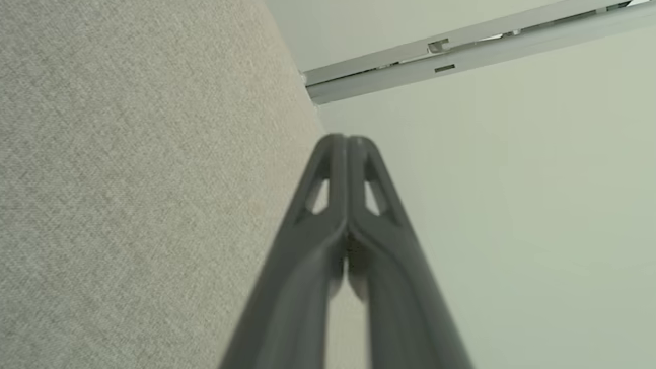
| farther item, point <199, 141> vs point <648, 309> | Point <648, 309> |
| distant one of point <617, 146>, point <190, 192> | Point <617, 146> |
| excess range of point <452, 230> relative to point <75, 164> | 85 centimetres |
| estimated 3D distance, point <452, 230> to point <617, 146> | 36 centimetres |
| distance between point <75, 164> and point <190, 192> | 8 centimetres |
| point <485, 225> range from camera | 104 centimetres |
